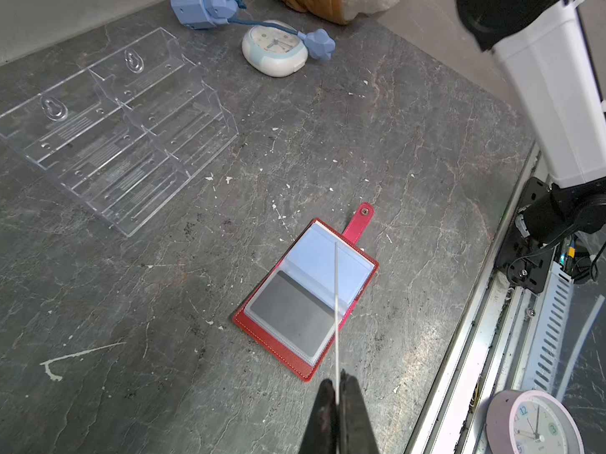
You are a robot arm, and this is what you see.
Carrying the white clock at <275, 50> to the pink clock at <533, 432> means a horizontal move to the right in the frame.
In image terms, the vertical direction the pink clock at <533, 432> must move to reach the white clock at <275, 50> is up.
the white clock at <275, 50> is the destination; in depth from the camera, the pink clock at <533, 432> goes farther
